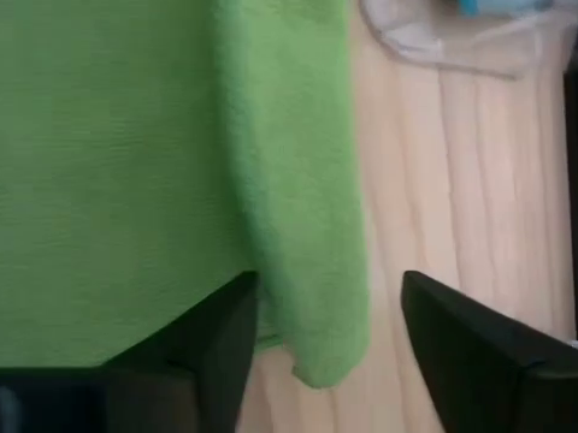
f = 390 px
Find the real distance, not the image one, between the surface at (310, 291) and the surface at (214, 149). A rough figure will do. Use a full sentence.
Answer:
The vector from the surface at (310, 291) to the surface at (214, 149) has a length of 2 inches.
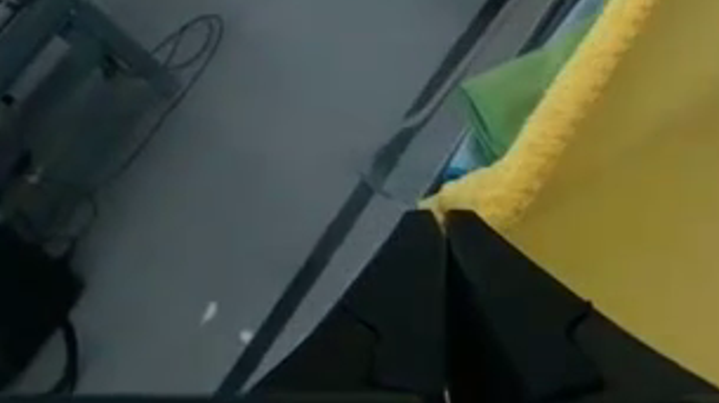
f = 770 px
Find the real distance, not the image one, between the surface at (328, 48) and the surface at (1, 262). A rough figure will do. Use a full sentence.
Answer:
The vector from the surface at (328, 48) to the surface at (1, 262) has a length of 45 inches.
